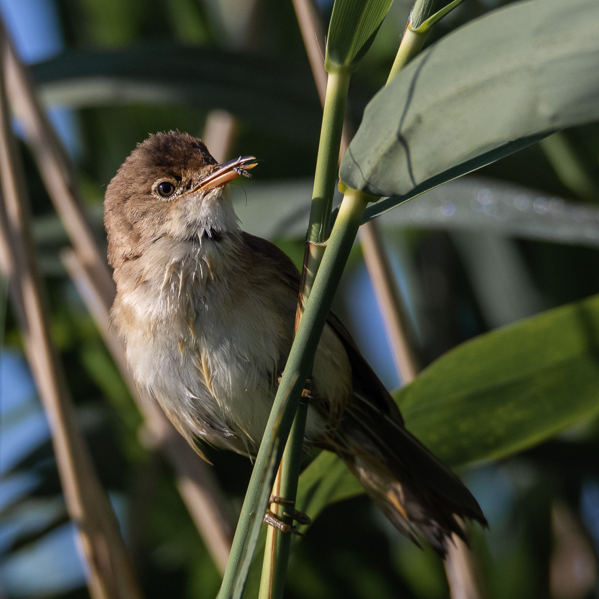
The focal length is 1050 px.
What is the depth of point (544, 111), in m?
0.144
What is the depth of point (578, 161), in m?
0.289
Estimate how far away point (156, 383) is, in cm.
22.5
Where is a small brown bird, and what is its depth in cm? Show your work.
Location: (245, 335)
Opposite edges: (110, 182), (445, 548)
Span in the image = √((445 − 110)² + (548 − 182)²) = 496 px
Real span ≈ 10.7 cm
Distance from the camera = focal length × real span ÷ span in the image = 1050 × 10.7 ÷ 496 = 22.7 cm
